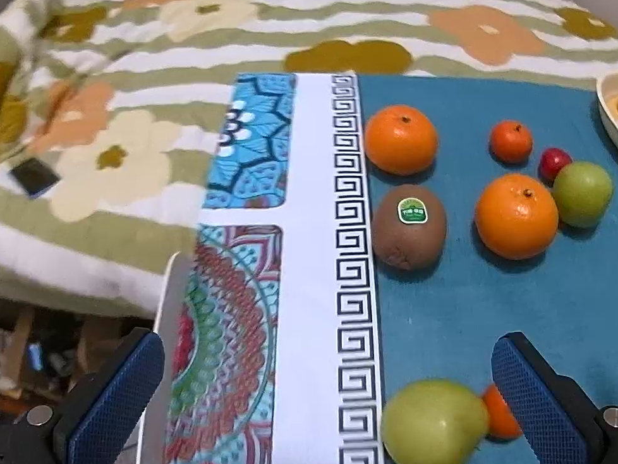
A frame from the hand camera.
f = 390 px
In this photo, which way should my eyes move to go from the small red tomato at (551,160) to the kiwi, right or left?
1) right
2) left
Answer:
2
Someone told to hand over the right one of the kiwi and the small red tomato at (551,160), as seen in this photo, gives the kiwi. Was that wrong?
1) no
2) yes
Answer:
2
